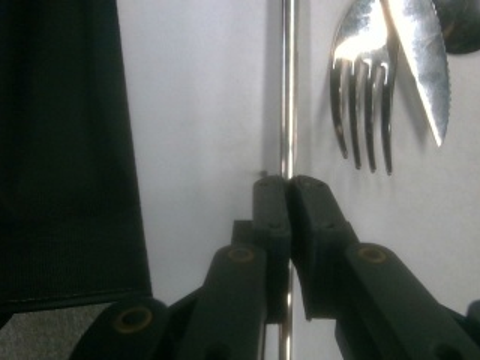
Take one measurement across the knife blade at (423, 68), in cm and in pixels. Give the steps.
Physical span ≈ 1.2 cm
Edges: (411, 73), (446, 60)
Apparent span = √((446 - 411)² + (73 - 60)²) = 37 px
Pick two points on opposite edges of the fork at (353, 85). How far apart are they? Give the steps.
Physical span ≈ 2.3 cm
Edges: (330, 84), (393, 88)
Apparent span = √((393 - 330)² + (88 - 84)²) = 63 px
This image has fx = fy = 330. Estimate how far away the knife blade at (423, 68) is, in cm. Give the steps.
Distance from the camera = focal length × physical span / apparent span = 330 × 1.2 / 37 = 10.7 cm
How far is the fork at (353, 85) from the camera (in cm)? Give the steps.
Distance from the camera = focal length × physical span / apparent span = 330 × 2.3 / 63 = 12.0 cm
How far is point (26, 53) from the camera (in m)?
0.163
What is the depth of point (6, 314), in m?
0.263
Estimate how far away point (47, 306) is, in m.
0.260
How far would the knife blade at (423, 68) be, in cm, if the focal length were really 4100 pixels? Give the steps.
Distance from the camera = focal length × physical span / apparent span = 4100 × 1.2 / 37 = 133.0 cm
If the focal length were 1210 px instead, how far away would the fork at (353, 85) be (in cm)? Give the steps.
Distance from the camera = focal length × physical span / apparent span = 1210 × 2.3 / 63 = 44.2 cm
